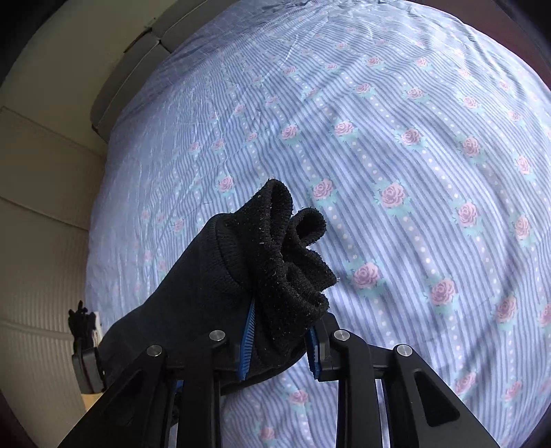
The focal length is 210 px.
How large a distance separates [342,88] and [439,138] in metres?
0.135

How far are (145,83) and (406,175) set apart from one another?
1.517 meters

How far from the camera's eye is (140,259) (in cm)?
34.2

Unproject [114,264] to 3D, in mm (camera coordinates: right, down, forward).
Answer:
(-426, 72, 426)

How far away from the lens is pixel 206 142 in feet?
1.041

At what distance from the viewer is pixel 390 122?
0.559 feet

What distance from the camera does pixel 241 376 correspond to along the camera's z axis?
6.0 centimetres

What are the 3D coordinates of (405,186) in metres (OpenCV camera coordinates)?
(0.108, -0.043, 0.154)

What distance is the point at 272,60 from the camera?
0.989 feet

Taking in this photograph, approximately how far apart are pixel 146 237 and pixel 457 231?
1.479 ft

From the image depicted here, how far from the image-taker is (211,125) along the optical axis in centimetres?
32.5

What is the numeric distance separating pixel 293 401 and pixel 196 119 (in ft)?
1.583

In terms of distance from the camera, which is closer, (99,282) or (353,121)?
(353,121)

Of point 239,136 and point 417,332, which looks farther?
point 239,136

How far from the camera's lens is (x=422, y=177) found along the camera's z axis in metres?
0.146

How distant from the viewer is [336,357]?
6.5 cm

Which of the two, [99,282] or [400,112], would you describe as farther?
[99,282]

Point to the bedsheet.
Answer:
(395,155)
